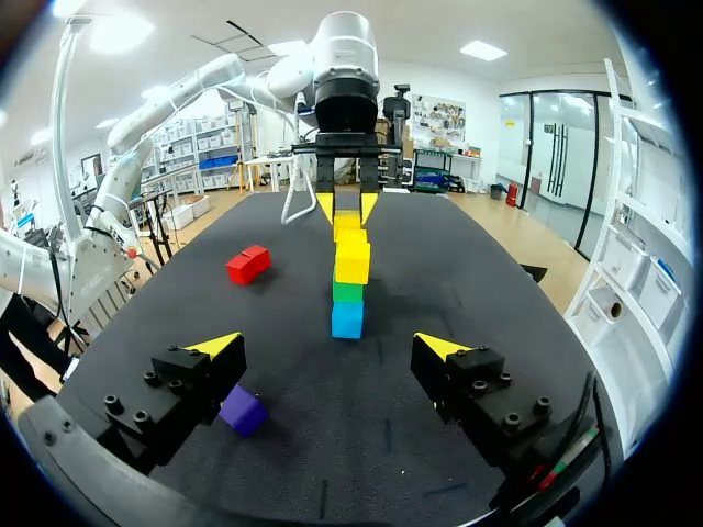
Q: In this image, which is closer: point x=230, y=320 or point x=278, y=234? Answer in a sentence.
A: Out of point x=230, y=320 and point x=278, y=234, closest to the camera is point x=230, y=320.
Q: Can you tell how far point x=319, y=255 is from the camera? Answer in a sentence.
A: Looking through the camera, point x=319, y=255 is about 385 millimetres away.
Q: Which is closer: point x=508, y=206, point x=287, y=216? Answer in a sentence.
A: Weighing point x=508, y=206 against point x=287, y=216 for camera distance, the nearer is point x=287, y=216.
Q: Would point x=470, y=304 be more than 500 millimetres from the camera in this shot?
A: no
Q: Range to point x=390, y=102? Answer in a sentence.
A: Relative to the camera, point x=390, y=102 sits at a depth of 2105 millimetres.
